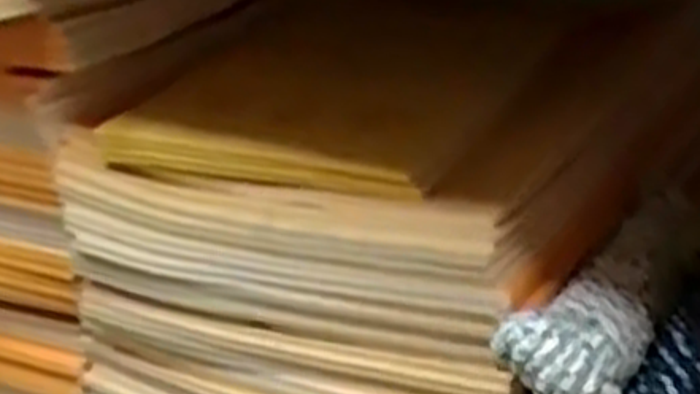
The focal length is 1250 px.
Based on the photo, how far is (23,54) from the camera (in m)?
0.473

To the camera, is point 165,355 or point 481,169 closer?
point 481,169

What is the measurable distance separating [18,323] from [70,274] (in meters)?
0.048

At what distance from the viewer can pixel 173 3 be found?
0.527 m

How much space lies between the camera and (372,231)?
0.418 metres

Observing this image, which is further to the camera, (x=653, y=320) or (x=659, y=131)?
(x=659, y=131)

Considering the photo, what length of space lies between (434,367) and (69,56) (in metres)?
0.182

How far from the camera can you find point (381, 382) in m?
0.438

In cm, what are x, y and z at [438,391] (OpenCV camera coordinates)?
(3.0, 6.6, 42.2)

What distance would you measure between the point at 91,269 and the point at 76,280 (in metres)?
0.015

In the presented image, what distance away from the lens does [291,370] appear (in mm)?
463

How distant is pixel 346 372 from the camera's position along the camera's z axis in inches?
17.56

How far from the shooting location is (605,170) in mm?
473

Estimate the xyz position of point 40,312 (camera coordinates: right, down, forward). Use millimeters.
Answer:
(-131, 49, 535)

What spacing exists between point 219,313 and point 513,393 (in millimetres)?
121

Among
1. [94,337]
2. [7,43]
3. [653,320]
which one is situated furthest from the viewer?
[94,337]

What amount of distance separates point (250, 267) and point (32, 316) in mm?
138

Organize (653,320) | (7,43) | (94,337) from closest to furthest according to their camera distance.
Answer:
(653,320), (7,43), (94,337)

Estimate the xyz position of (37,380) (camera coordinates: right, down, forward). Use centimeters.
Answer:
(-13.5, 8.0, 54.7)

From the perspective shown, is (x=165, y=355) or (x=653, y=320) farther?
(x=165, y=355)

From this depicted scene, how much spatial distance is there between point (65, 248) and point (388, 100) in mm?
143

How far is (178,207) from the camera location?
17.97 inches

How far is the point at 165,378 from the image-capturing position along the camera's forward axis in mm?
502
